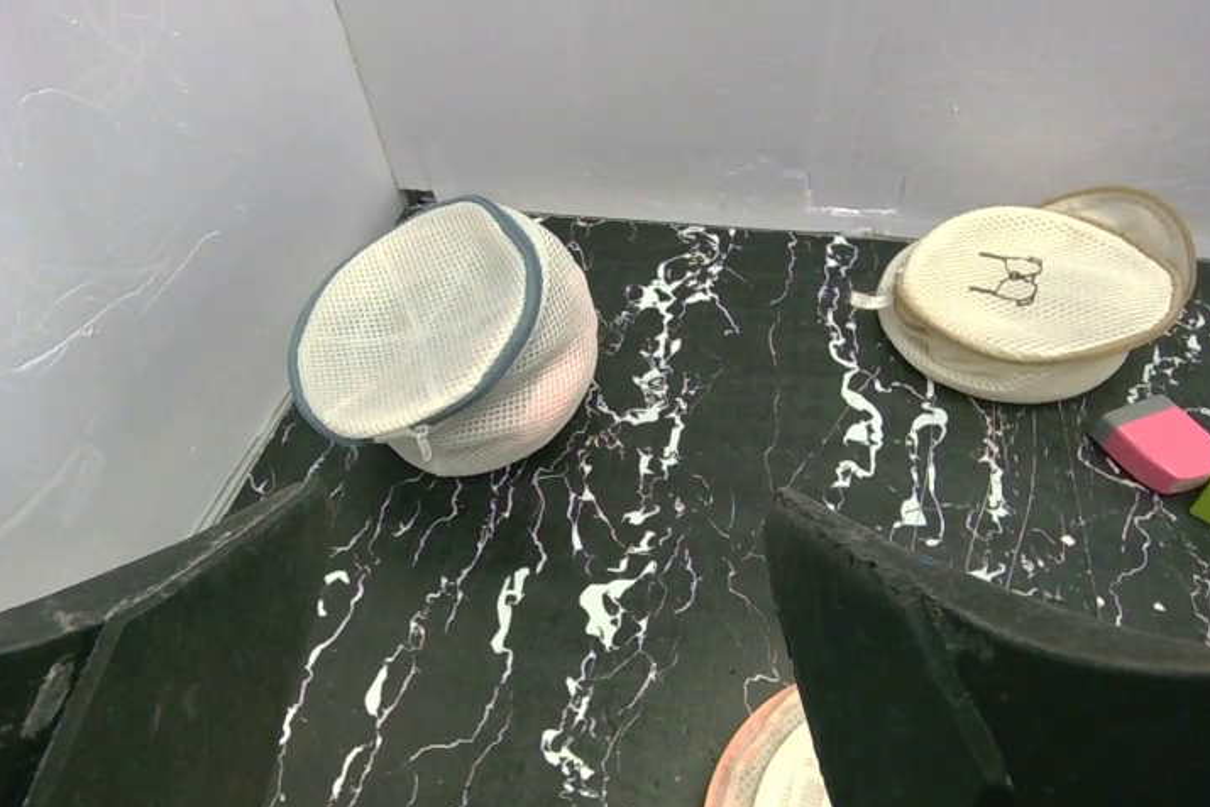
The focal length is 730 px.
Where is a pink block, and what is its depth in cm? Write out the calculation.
Pixel: (1161, 444)
Edge pixels: (1129, 473), (1188, 415)
Size in the image = √((1188 − 1129)² + (473 − 415)²) = 83 px
Real size ≈ 4.8 cm
Distance from the camera = focal length × real size / size in the image = 730 × 4.8 / 83 = 42.2 cm
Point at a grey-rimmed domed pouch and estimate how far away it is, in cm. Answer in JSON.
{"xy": [442, 339], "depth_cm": 41.2}
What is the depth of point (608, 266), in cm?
59.2
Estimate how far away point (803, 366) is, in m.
0.501
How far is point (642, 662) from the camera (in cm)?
38.5
